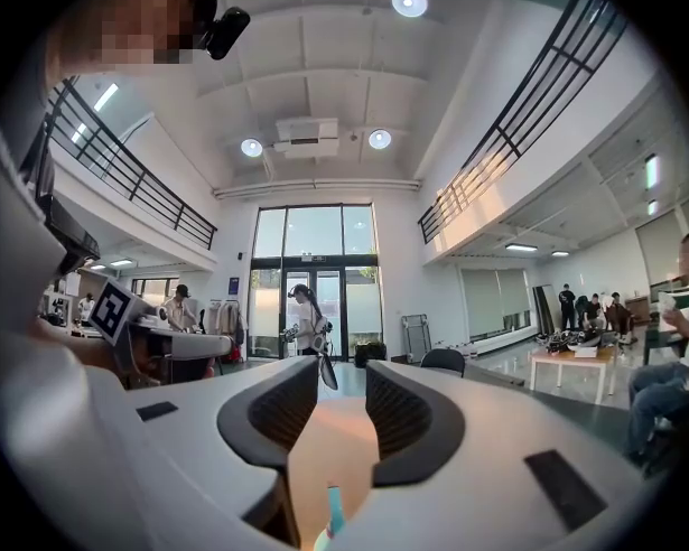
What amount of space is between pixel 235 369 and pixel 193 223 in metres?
3.598

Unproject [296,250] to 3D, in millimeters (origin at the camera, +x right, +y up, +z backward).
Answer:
(-1264, 664, -4322)

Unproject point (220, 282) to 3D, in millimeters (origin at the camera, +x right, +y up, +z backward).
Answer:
(-3189, -177, -3766)

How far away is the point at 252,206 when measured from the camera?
14.298 ft

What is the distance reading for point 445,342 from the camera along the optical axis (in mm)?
3607

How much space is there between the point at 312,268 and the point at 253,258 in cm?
163.4

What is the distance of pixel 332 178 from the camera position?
4134 millimetres

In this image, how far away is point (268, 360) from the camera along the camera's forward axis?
366.3 cm

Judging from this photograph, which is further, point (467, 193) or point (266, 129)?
point (266, 129)

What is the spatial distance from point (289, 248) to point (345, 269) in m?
1.589

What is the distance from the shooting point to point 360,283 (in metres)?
4.183

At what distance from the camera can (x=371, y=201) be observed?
15.022 ft

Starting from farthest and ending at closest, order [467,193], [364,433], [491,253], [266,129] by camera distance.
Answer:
1. [491,253]
2. [266,129]
3. [467,193]
4. [364,433]

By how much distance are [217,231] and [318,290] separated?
3397mm

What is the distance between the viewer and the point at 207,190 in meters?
3.667

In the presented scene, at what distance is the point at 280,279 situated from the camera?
163.03 inches

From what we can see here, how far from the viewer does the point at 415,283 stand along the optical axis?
395.1 cm

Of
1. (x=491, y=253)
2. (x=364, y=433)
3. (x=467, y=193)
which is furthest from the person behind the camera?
(x=491, y=253)

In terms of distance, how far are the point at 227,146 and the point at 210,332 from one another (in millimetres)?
4938

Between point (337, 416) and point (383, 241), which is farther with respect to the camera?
point (383, 241)

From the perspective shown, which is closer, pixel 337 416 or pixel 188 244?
pixel 337 416

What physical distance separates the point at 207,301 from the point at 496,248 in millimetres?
7290

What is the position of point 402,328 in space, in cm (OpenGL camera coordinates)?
(134.5, -122.7, -368.7)
